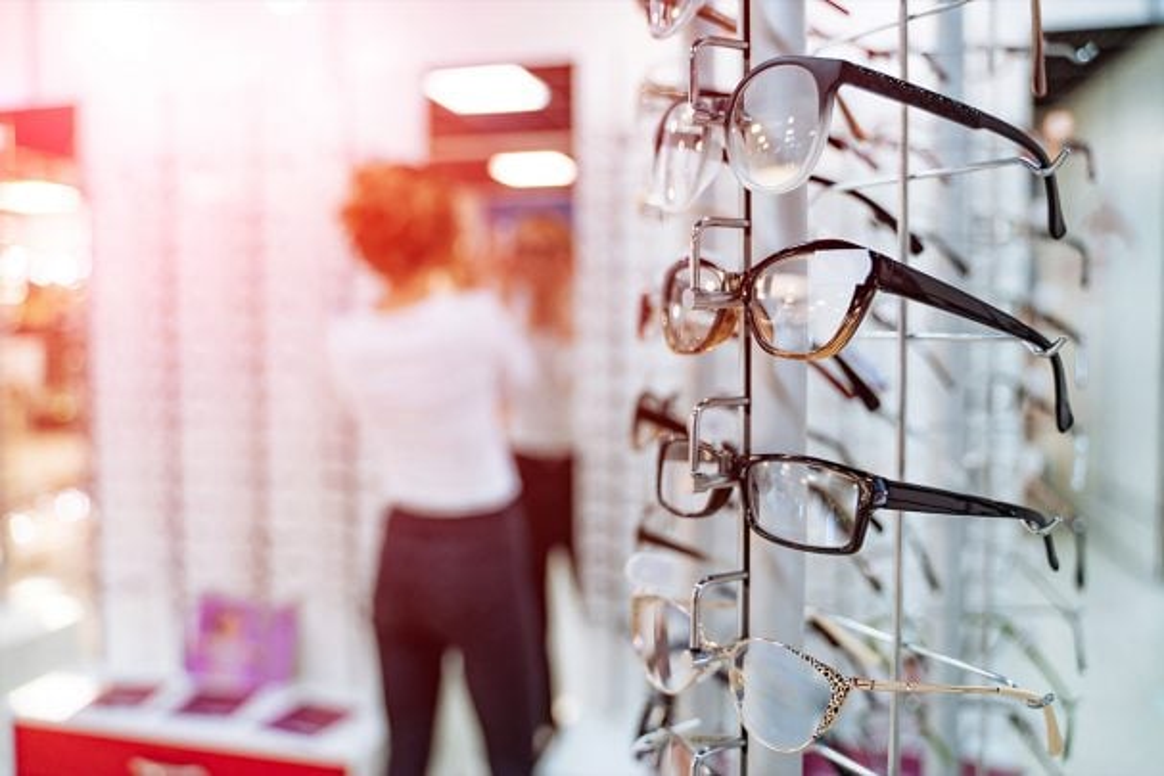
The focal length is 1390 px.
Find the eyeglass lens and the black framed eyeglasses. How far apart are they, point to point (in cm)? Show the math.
Eyeglass lens: at (777, 129), depth: about 48.0 cm
Black framed eyeglasses: at (823, 305), depth: about 48.5 cm
Difference across the image: about 6.3 cm
Depth difference = 48.5 - 48.0 = 0.5 cm
Distance = sqrt(difference across the image^2 + depth difference^2) = sqrt(6.3^2 + 0.5^2) = 6.3 cm
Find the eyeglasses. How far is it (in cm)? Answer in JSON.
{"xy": [789, 681], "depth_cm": 50.1}
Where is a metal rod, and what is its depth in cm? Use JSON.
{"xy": [961, 171], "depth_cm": 51.6}
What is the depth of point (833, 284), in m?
0.48
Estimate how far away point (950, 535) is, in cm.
73.9
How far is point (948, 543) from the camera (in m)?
0.74
